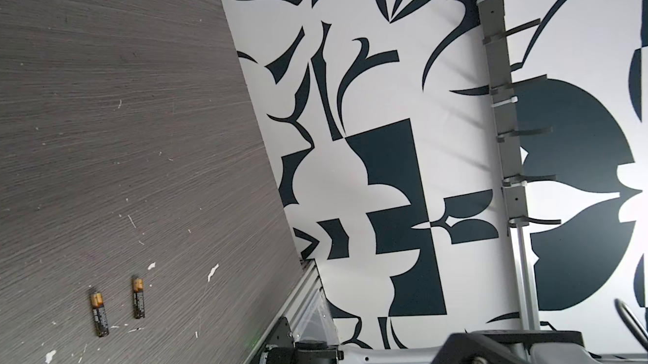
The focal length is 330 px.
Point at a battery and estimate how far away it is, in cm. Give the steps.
Pixel: (100, 320)
Edge pixels: (94, 288), (103, 335)
Size in pixels = √((103 - 94)² + (335 - 288)²) = 48 px
Physical size ≈ 4.7 cm
Depth = focal length · physical size / size in pixels = 330 · 4.7 / 48 = 32.3 cm
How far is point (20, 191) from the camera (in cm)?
29.8
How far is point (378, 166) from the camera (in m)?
0.696
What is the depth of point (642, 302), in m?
0.600
